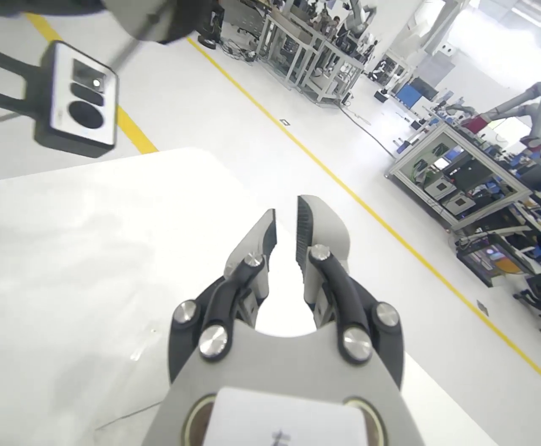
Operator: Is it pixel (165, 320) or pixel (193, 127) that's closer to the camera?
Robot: pixel (165, 320)
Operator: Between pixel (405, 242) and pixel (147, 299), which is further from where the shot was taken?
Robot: pixel (405, 242)
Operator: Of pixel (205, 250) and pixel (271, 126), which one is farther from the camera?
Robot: pixel (271, 126)
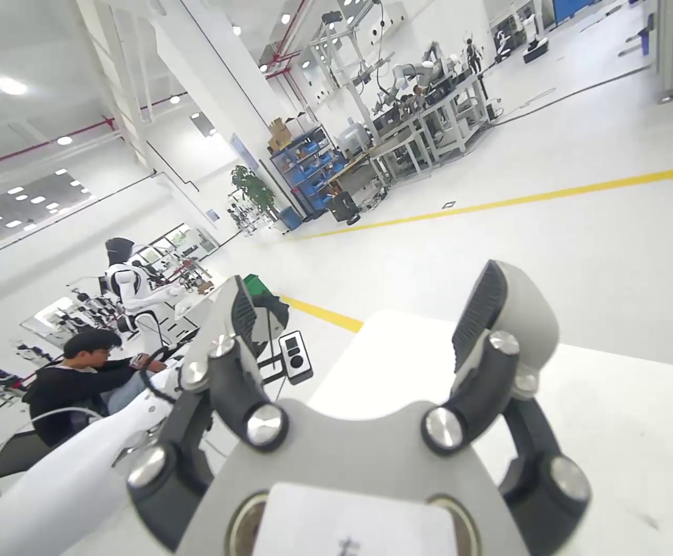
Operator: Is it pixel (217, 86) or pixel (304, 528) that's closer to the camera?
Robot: pixel (304, 528)
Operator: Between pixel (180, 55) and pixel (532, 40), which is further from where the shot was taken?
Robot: pixel (532, 40)
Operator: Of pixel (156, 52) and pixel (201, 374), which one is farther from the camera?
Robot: pixel (156, 52)
